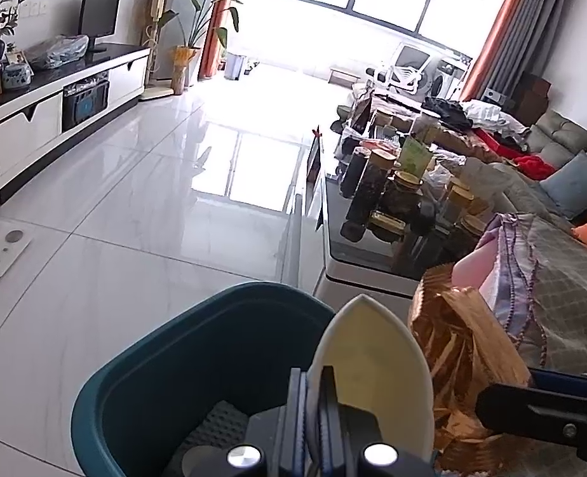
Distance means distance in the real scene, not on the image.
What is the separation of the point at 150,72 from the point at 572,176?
302.4 centimetres

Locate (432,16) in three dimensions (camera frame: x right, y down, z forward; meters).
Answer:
(1.666, -2.836, 4.117)

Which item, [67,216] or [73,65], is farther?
[73,65]

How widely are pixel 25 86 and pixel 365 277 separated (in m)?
1.593

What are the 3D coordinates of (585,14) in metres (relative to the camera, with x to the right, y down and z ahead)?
(2.596, -2.181, 2.396)

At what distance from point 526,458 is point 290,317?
0.194 meters

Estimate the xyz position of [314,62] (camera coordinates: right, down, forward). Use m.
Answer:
(0.226, -2.158, 4.447)

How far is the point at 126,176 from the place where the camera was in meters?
1.703

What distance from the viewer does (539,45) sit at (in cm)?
292.3

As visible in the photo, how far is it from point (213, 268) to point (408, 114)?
1.370 metres

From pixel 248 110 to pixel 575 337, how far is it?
9.675 ft

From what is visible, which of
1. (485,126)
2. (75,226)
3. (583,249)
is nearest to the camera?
(583,249)

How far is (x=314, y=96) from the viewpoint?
387.2 cm

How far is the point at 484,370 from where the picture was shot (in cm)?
14.4

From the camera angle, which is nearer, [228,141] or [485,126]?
[228,141]

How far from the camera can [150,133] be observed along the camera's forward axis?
2.165 m

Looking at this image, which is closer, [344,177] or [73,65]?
[344,177]

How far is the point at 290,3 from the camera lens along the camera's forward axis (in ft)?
13.607

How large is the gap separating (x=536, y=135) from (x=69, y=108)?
3.077 m

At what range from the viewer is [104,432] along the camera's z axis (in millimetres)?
183

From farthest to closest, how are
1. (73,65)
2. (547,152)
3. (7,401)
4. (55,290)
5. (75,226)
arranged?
(547,152), (73,65), (75,226), (55,290), (7,401)

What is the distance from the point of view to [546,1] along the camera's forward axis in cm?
264.4

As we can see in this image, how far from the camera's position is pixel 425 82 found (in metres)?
3.840
